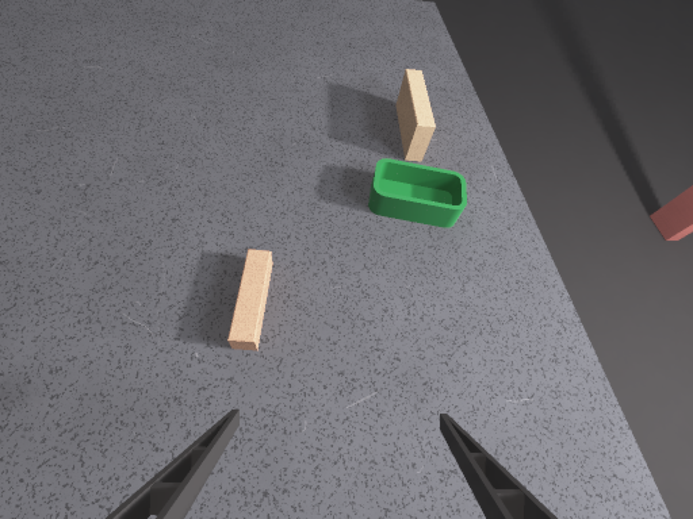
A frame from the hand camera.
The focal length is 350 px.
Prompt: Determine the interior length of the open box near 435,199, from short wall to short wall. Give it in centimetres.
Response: 7.1

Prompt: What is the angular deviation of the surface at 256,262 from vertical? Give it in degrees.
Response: 90

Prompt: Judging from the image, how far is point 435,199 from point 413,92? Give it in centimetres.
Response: 10.8

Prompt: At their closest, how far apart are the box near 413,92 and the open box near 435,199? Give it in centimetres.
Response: 3.0

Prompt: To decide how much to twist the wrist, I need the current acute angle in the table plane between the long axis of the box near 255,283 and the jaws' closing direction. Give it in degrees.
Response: 89

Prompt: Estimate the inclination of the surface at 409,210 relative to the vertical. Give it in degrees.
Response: 0

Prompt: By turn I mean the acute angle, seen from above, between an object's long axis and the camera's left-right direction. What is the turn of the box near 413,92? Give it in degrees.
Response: 88

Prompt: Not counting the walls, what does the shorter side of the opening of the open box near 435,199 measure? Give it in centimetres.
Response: 3.6

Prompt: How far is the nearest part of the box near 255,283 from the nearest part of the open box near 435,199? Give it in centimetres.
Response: 9.9

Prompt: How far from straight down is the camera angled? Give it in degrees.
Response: 32

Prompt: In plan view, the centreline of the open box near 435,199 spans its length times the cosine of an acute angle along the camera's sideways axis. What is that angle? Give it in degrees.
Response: 8

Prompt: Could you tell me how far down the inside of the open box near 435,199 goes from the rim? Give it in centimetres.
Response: 2.1

